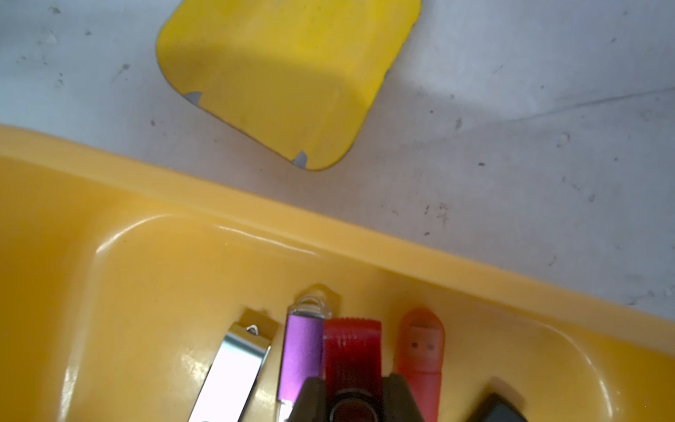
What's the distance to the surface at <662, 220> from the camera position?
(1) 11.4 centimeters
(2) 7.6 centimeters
1
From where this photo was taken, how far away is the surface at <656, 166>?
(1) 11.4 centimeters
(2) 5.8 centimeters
1
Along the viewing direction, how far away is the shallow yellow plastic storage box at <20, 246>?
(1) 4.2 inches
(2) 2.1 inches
1
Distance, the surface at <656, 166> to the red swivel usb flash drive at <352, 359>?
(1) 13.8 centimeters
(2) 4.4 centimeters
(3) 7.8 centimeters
1
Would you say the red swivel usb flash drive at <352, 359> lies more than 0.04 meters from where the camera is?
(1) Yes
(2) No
1
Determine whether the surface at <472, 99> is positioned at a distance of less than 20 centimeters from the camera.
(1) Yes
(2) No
1
